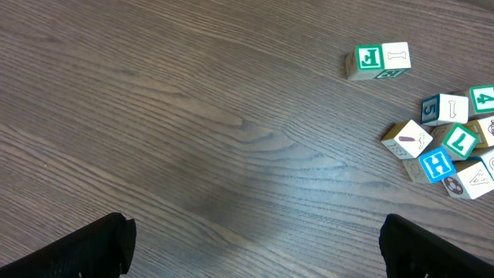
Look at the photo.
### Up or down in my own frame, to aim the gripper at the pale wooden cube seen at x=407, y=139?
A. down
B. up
A. down

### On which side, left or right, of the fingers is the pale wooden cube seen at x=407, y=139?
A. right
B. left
A. right

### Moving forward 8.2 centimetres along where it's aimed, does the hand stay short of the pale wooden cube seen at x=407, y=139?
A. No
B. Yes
B. Yes

